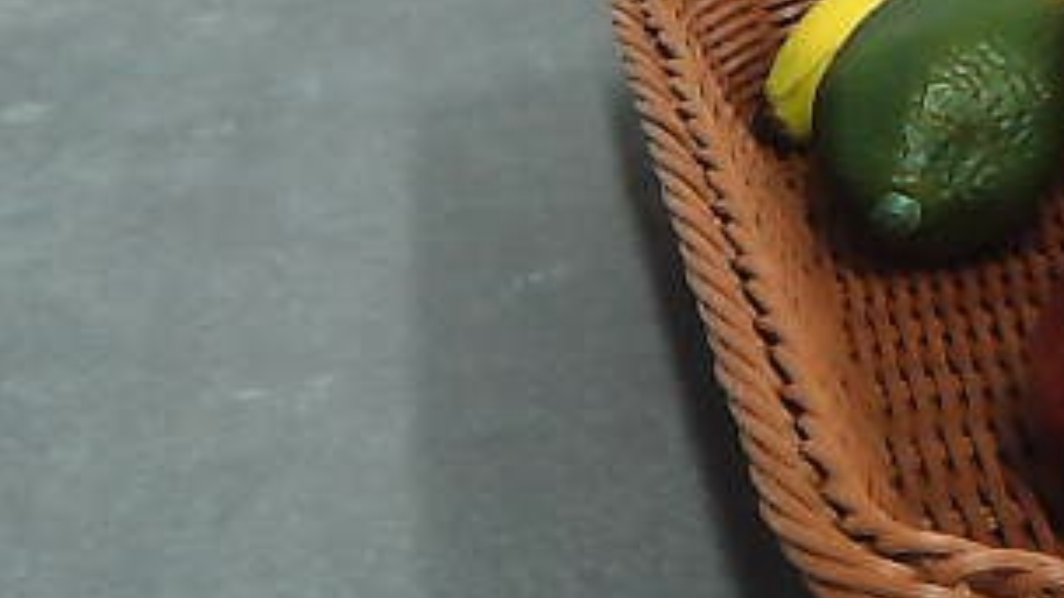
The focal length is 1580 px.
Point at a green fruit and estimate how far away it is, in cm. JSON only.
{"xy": [953, 99], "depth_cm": 33.5}
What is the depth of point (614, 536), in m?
0.318
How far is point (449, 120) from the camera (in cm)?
49.0
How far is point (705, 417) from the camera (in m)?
0.346
